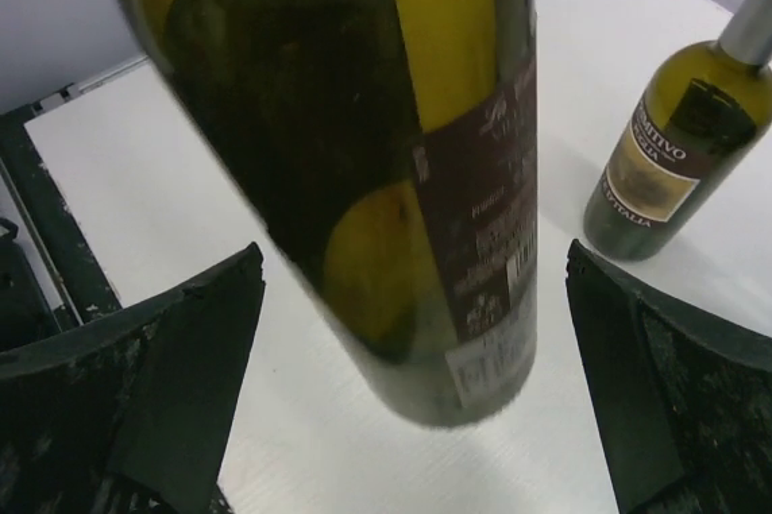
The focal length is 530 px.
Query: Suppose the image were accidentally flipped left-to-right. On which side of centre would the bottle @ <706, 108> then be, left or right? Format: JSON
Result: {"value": "left"}
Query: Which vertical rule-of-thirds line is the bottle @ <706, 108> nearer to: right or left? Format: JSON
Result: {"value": "right"}
